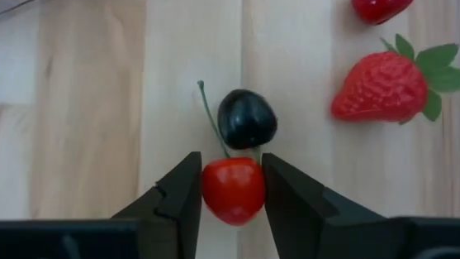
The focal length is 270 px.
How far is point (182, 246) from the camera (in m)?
0.06
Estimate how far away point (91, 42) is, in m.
0.11
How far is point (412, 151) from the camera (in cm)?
13.6
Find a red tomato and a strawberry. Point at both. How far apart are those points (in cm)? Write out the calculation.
Red tomato: at (232, 175), depth ≈ 9.5 cm
Strawberry: at (394, 83), depth ≈ 10.5 cm
Gap across the image ≈ 7.3 cm
Depth gap = 10.5 − 9.5 = 1.0 cm
Straight-line distance = √(gap across the image² + depth gap²) = √(7.3² + 1.0²) = 7.4 cm
